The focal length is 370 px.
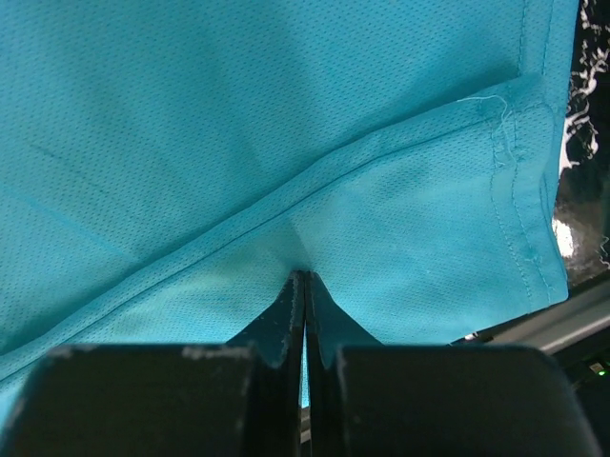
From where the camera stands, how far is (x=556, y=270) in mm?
164

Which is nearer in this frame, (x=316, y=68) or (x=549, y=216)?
(x=316, y=68)

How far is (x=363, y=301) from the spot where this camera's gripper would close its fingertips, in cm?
2.7

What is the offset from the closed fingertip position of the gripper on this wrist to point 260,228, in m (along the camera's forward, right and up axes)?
(-0.016, -0.015, 0.021)

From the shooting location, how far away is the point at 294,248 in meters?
0.140

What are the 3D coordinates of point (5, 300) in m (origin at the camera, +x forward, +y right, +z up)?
(0.127, -0.104, -0.023)

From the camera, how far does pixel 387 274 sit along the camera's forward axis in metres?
0.152

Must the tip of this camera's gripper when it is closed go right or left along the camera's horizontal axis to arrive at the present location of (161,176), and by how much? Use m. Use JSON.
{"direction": "left", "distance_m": 0.046}

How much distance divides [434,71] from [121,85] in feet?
0.316

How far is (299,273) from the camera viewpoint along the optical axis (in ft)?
0.461

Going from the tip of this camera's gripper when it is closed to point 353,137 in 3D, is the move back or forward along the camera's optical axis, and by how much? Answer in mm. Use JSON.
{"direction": "back", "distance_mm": 23}

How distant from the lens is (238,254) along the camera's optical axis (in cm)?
13.6

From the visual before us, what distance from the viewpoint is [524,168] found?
136 mm

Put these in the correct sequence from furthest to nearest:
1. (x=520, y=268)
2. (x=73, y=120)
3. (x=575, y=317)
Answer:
(x=575, y=317), (x=520, y=268), (x=73, y=120)

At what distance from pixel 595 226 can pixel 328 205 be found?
0.468ft

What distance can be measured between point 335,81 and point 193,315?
10.0 cm

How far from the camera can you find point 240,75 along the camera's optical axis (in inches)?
4.35

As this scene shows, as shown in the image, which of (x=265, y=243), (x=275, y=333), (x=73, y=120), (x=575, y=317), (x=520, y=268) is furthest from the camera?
(x=575, y=317)

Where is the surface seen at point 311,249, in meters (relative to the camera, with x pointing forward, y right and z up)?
(0.141, 0.001, -0.007)

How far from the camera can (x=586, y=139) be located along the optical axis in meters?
0.152

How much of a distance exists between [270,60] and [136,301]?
9.5 centimetres

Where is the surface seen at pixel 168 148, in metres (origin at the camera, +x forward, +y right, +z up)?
(0.116, -0.044, 0.026)

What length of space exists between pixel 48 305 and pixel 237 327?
0.068 meters

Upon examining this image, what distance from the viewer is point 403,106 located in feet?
0.410

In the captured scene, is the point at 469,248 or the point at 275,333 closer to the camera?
the point at 275,333

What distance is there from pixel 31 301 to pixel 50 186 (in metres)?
0.045

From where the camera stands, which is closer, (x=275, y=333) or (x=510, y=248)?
(x=275, y=333)
